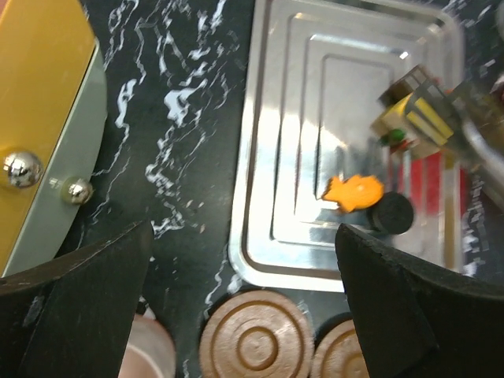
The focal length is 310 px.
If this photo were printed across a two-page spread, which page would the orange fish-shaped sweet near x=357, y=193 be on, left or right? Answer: right
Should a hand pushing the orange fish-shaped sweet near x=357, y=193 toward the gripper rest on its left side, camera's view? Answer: no
